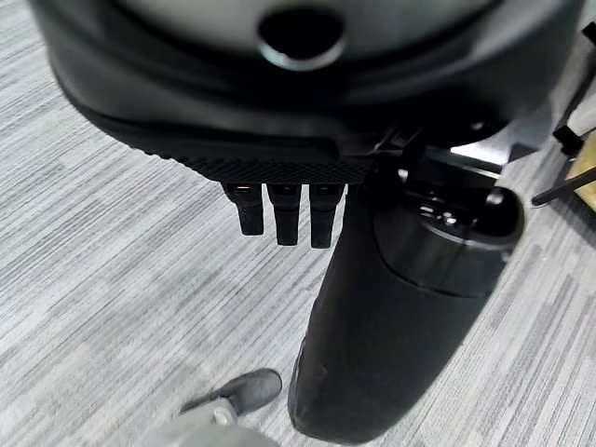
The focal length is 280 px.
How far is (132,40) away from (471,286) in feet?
0.243

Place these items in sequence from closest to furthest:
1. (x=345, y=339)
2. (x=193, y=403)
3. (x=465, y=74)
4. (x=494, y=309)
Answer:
(x=465, y=74)
(x=345, y=339)
(x=193, y=403)
(x=494, y=309)

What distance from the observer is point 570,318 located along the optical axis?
740mm

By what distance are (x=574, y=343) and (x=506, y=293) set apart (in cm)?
22.7

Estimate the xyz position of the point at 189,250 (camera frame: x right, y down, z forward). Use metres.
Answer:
(-0.248, 0.031, 0.572)

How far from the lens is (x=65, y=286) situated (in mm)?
516

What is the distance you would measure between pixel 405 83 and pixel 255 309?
559 mm

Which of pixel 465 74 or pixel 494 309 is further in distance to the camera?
pixel 494 309

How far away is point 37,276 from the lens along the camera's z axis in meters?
0.511

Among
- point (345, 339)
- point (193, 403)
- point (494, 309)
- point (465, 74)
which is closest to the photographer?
point (465, 74)

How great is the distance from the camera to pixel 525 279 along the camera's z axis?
2.427 ft

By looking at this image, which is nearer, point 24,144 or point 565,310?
point 24,144

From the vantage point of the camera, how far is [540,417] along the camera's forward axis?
25.18 inches

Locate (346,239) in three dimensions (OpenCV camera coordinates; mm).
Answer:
(9, 1, 71)

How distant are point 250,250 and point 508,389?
661mm

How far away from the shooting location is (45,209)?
542 mm

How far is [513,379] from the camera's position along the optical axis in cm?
65.0

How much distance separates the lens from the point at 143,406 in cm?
49.1

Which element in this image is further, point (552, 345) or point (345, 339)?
point (552, 345)

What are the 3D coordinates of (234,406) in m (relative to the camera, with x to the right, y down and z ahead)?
(-0.140, 0.311, 0.511)

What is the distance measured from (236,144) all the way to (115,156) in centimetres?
66.3

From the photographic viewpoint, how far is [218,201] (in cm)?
60.5

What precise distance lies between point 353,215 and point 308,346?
2.02 inches
